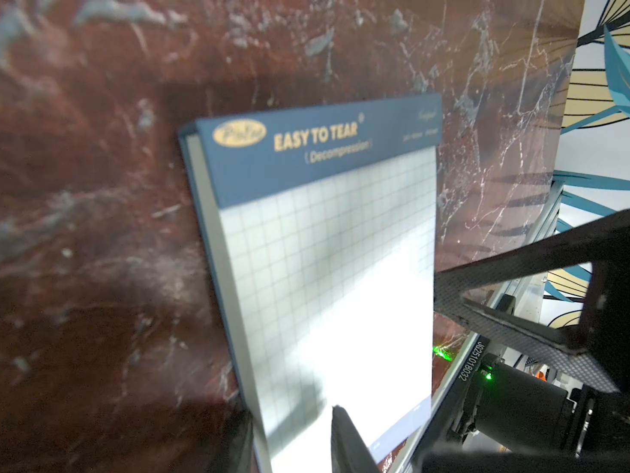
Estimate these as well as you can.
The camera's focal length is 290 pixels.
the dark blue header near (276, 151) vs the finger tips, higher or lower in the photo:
higher
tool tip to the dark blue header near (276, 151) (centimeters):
7.9
